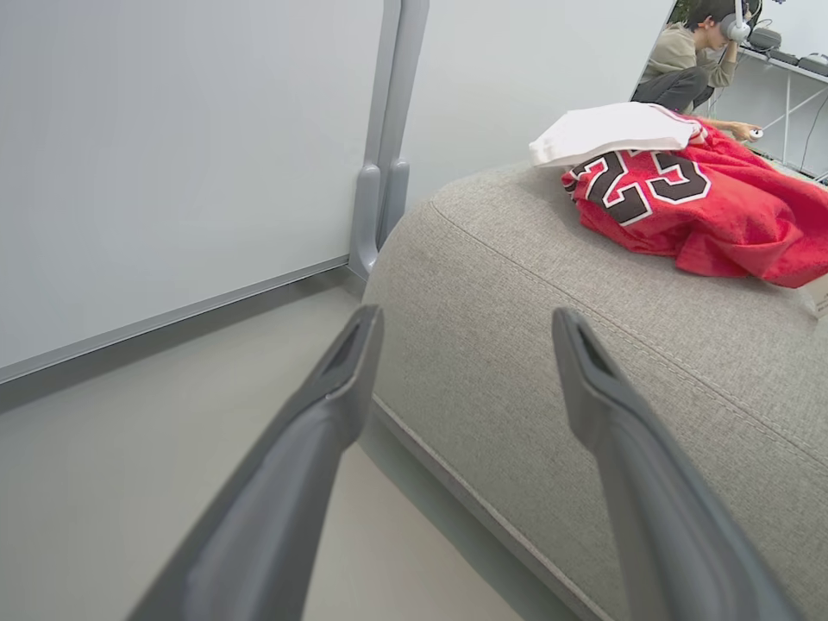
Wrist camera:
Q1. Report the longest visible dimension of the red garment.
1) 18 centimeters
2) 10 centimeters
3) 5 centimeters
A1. 1)

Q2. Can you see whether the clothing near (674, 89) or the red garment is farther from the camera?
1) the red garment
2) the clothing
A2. 2)

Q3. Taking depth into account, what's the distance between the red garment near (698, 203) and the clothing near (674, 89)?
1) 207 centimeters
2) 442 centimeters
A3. 1)

